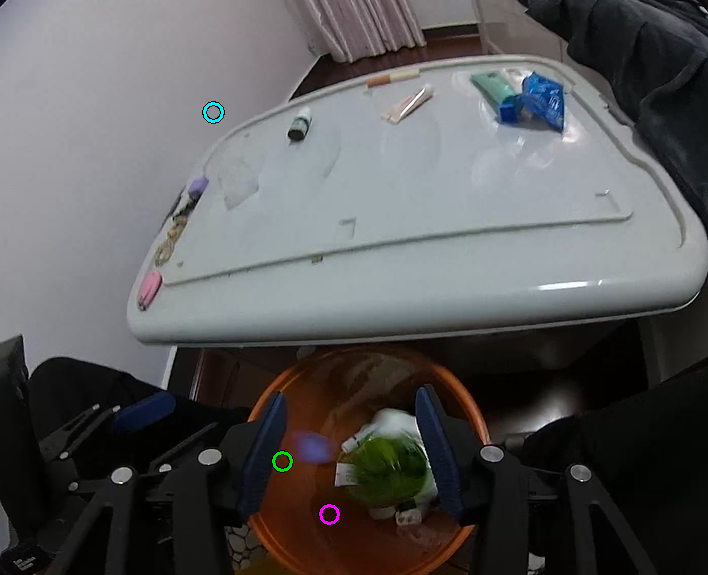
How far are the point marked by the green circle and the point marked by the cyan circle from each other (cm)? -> Approx. 103.8 cm
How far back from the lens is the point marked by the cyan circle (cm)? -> Approx. 86.0 cm
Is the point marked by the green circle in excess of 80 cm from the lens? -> No
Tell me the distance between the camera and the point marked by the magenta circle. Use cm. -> Approx. 33.9 cm
